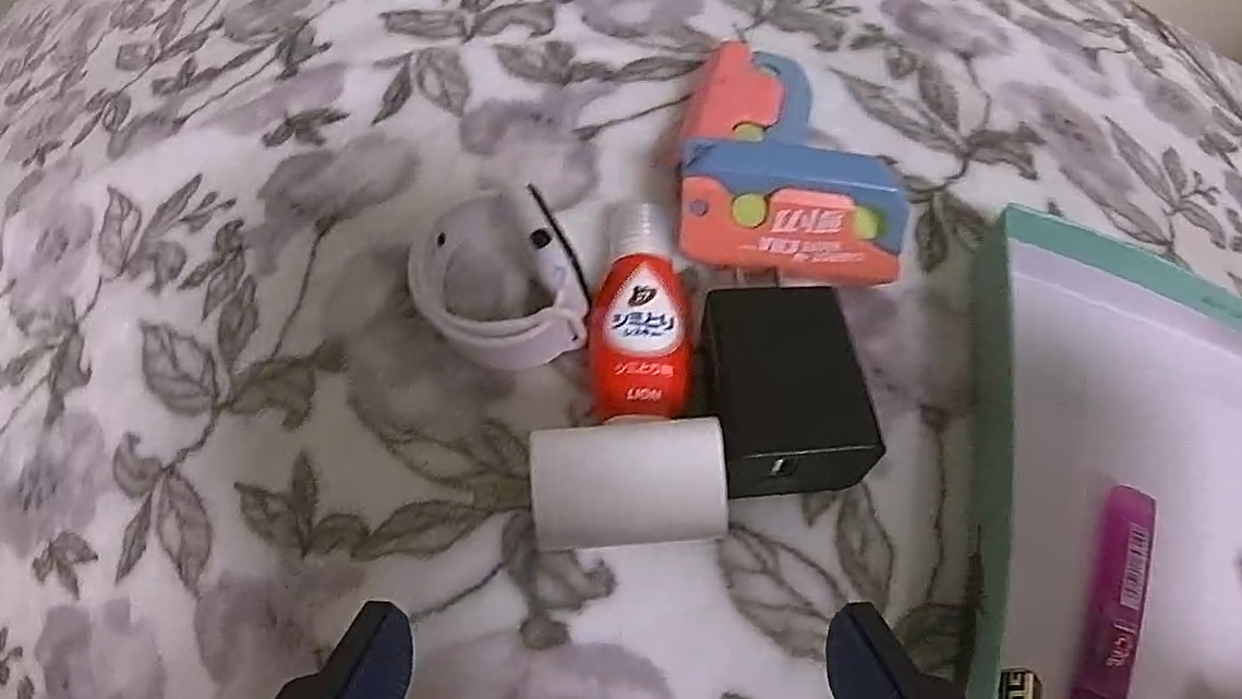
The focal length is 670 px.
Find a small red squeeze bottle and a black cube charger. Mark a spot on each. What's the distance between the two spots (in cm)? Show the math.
Small red squeeze bottle: pixel (638, 329), depth: about 18.0 cm
Black cube charger: pixel (783, 383), depth: about 16.4 cm
Gap across the image: about 3.9 cm
Depth gap = 18.0 - 16.4 = 1.6 cm
Straight-line distance = sqrt(gap across the image^2 + depth gap^2) = sqrt(3.9^2 + 1.6^2) = 4.2 cm
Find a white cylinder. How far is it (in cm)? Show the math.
Pixel: (626, 481)
Edge pixels: (531, 490), (724, 475)
Size in the image = sqrt((724 - 531)^2 + (490 - 475)^2) = 194 px
Real size: about 4.2 cm
Depth = focal length * real size / size in the image = 670 * 4.2 / 194 = 14.5 cm
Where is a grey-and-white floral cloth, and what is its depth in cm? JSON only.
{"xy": [117, 412], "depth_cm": 19.7}
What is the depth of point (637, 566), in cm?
17.7
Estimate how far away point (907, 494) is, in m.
0.181
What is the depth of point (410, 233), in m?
0.217
